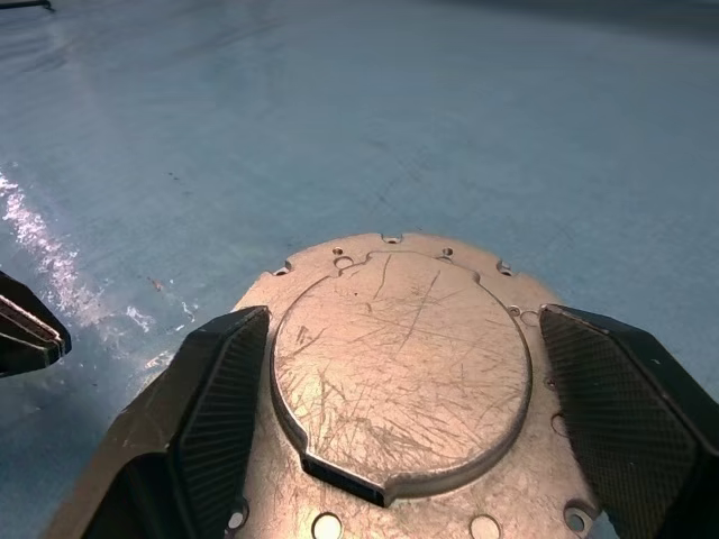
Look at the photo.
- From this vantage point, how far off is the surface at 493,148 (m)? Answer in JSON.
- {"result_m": 0.254}
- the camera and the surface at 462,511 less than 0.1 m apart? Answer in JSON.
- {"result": true}
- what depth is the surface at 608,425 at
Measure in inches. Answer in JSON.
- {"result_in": 2.9}
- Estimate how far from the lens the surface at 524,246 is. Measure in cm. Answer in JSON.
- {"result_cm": 19.2}
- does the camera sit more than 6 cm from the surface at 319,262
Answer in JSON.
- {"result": true}
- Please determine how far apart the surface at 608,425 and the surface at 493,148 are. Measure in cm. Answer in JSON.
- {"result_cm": 20.6}
